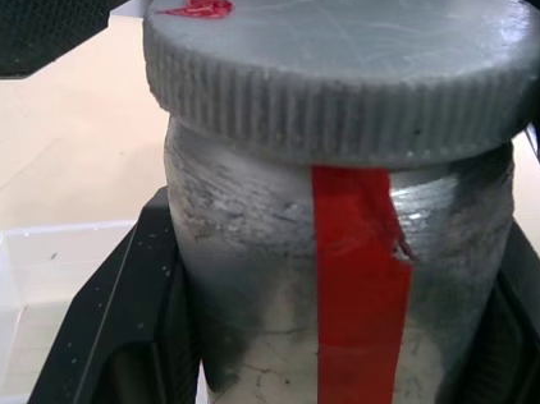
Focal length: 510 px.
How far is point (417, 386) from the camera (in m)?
0.065
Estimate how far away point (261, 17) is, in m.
0.061
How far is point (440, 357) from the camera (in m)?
0.064
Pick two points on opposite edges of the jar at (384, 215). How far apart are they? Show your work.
Real span: about 4.3 cm
Opposite edges: (172, 215), (511, 215)
Span in the image = 511 - 172 = 339 px
